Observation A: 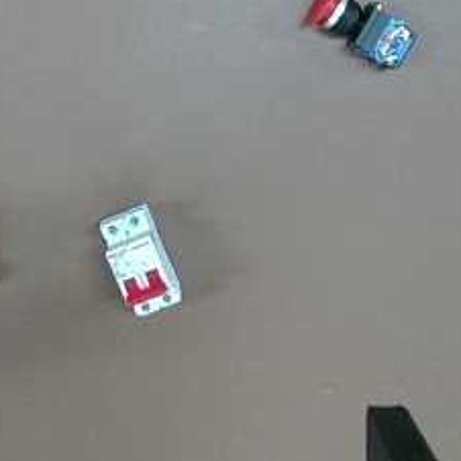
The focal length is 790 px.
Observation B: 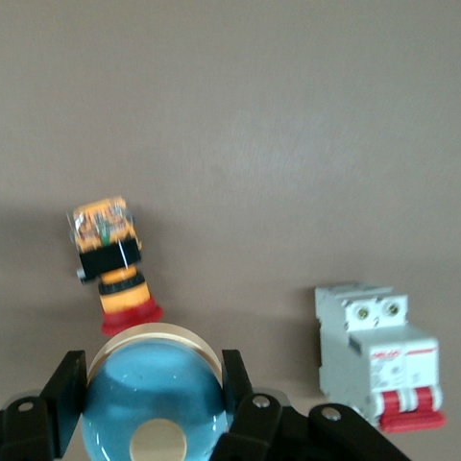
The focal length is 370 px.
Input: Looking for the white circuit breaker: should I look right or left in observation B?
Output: right
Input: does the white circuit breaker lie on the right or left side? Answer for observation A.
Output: left
